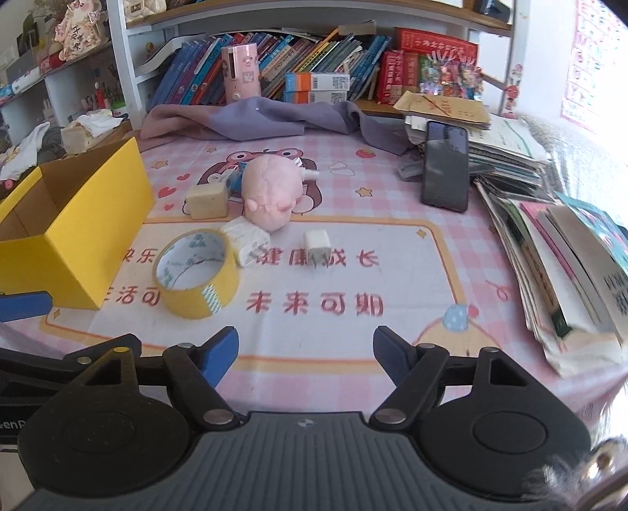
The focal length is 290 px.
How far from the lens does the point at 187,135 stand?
59.9 centimetres

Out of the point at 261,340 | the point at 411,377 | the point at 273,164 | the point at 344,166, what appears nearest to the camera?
the point at 411,377

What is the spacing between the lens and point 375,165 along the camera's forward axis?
0.479 meters

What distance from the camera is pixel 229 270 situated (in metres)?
0.275

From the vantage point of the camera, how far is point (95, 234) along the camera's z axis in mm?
272

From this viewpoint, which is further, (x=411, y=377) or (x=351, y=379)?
(x=351, y=379)

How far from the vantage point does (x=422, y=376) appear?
0.072 metres

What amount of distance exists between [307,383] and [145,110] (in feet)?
2.668

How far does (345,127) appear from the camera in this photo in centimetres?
56.2

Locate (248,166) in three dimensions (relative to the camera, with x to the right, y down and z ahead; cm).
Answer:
(-6.8, -11.8, 34.9)

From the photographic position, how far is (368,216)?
37.7 cm

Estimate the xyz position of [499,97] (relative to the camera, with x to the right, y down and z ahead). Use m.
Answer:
(0.472, -0.394, 0.502)

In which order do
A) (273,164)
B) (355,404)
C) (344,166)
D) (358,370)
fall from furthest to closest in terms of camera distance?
(344,166)
(273,164)
(358,370)
(355,404)

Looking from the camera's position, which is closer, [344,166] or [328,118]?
[344,166]

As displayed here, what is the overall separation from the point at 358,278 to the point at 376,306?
3.9 cm

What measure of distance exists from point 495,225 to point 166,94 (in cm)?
82.7

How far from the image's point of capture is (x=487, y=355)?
0.078 m

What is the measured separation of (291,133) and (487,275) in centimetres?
45.8

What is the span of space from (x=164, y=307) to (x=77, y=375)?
23.4cm

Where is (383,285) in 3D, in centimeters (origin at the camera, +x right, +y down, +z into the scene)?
(8.4, 2.5, 29.8)

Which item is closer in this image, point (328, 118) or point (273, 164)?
point (273, 164)

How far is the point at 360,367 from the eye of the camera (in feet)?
0.776

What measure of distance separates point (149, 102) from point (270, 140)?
1.434 ft
